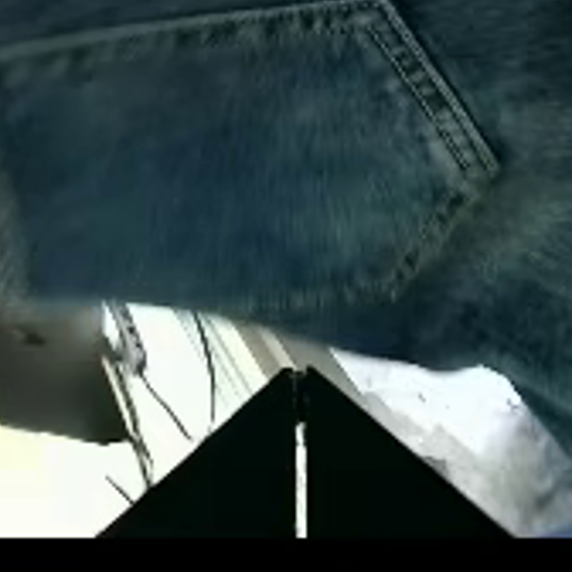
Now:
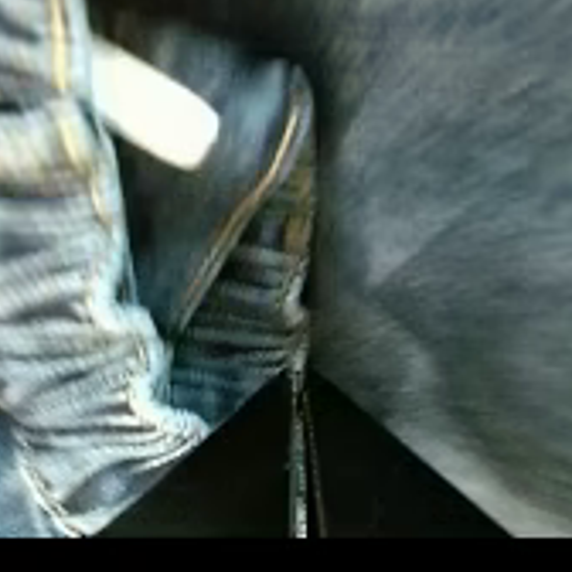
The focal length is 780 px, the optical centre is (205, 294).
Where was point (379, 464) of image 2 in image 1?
on the gripper
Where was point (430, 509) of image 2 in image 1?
on the gripper
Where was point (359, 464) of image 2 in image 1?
on the gripper
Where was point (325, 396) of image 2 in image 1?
on the gripper
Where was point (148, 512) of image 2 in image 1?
on the gripper
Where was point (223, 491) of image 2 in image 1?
on the gripper
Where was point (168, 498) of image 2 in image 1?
on the gripper
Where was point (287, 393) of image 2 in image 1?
on the gripper
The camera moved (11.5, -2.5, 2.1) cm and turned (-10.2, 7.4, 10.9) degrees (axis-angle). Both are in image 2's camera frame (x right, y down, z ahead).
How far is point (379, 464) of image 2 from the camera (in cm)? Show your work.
Match in image 1: it moves with the camera, so can't triangulate
Depth by eye ≈ 11.7 cm
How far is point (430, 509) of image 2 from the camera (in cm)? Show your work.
Match in image 1: it moves with the camera, so can't triangulate
Depth by eye ≈ 10.3 cm
